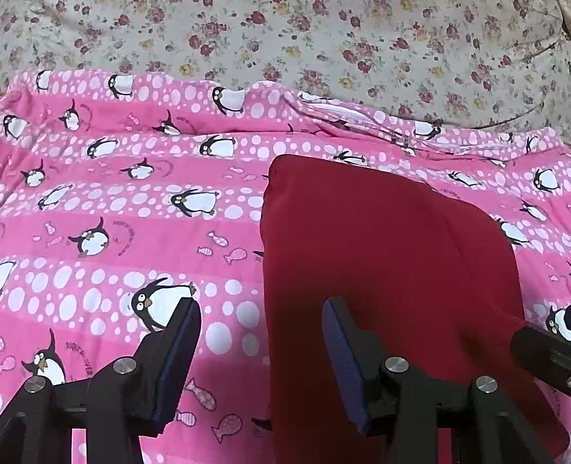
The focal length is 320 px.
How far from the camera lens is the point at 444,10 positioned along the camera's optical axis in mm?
423

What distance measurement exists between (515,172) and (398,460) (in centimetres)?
56.3

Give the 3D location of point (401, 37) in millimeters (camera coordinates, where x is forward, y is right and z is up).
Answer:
(464, 216, 347)

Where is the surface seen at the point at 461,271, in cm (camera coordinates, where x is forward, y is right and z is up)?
(19.2, 12.2, -2.8)

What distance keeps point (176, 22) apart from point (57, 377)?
1.778 ft

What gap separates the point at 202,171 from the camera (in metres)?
0.384

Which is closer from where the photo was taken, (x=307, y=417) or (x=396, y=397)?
(x=396, y=397)

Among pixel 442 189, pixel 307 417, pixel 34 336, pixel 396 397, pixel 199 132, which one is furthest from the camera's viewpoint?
pixel 199 132

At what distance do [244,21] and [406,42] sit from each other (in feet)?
0.949

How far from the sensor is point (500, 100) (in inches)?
18.30

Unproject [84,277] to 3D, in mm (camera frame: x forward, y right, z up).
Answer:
(232, -173, -41)

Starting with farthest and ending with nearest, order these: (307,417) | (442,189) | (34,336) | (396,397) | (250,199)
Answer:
1. (442,189)
2. (250,199)
3. (34,336)
4. (307,417)
5. (396,397)

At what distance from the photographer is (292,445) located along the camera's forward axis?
13.0cm

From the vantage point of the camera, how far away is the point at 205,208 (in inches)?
12.60

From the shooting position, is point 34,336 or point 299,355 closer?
point 299,355

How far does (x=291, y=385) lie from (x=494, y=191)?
1.416ft

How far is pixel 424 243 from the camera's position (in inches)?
8.03

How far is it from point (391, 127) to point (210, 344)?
1.337ft

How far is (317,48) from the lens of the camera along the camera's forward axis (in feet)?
1.491

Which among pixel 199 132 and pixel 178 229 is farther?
pixel 199 132

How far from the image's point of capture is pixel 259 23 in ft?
1.433

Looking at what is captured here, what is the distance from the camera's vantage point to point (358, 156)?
0.448 metres
